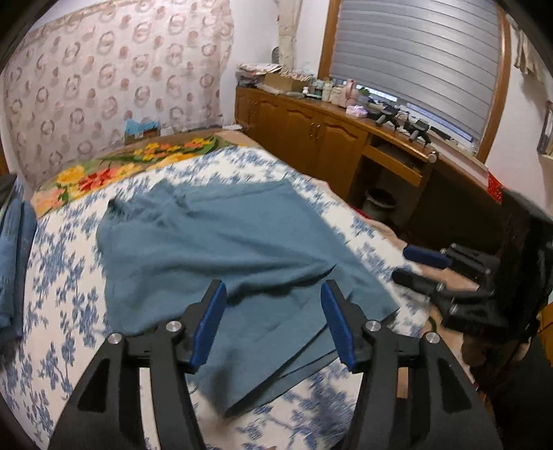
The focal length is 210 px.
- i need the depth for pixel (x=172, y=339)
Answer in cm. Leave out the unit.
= 6.6
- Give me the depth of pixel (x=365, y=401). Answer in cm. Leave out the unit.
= 4.2
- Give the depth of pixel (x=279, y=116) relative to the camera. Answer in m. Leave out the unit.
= 1.566
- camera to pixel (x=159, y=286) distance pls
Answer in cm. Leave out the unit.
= 18.7
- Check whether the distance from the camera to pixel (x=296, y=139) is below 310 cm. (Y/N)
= Y.
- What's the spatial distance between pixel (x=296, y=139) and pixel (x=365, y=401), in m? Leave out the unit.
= 1.669
